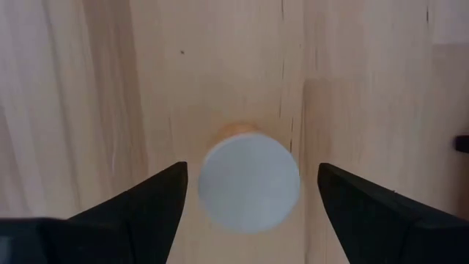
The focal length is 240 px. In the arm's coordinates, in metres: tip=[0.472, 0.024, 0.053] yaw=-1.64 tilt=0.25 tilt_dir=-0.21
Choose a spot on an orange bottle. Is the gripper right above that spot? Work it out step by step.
Orange bottle: pixel (249, 183)
Going straight down, the gripper lands at: (257, 175)
Offset right in the image ≈ -0.004 m
Offset up in the image ≈ -0.004 m
Image right, in the arm's axes = (cos(yaw), sin(yaw)) = (cos(-1.64), sin(-1.64)) = (-0.069, -0.998)
Image up, in the arm's axes = (-sin(yaw), cos(yaw)) = (0.998, -0.069)
Move = offset right * image right + offset up * image up = -0.004 * (-0.069, -0.998) + (-0.004) * (0.998, -0.069) = (-0.004, 0.004) m
New position = tip + move = (0.472, 0.024) + (-0.004, 0.004) = (0.468, 0.028) m
Length of the move = sqrt((-0.004)^2 + 0.004^2) = 0.006 m
Lined up (within 0.02 m)? 0.006 < 0.02, so yes
